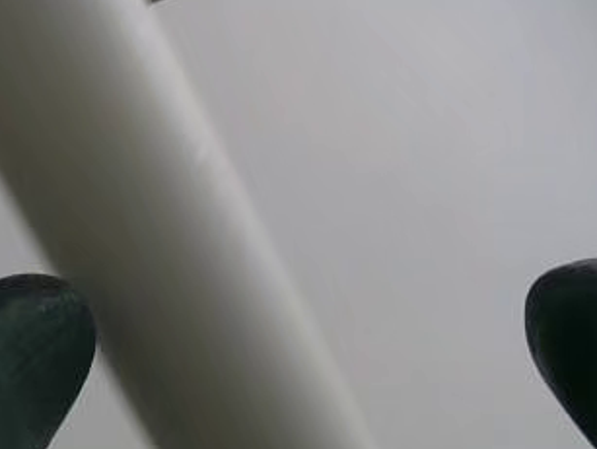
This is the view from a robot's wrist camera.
At what distance from the camera does the surface at (137, 333) appear? Measure in centimetres. Tell me briefly.

Approximately 9.6 centimetres.

How big is the depth gap between the surface at (331, 121) and the surface at (209, 354)? Measure in centimetres. Tell me briefly.

by 70.0 centimetres

what's the gap in depth from the surface at (131, 376) to the surface at (428, 127)
Measure in centimetres. Tell me briefly.

Something like 73.1 centimetres.

From where the camera is, is the surface at (389, 8) the more distant one compared to the surface at (100, 203)? Yes or no?

Yes

